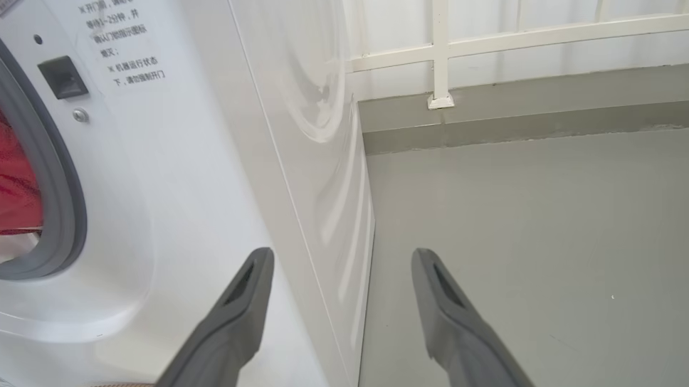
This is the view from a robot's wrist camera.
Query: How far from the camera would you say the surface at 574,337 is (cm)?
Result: ~51 centimeters
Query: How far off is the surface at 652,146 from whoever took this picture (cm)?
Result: ~90 centimeters
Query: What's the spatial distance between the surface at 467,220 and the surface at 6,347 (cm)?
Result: ~82 centimeters
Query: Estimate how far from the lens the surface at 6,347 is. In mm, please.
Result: ~401 millimeters
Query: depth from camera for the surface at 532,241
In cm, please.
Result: ~69 centimeters
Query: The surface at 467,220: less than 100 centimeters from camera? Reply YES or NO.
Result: YES
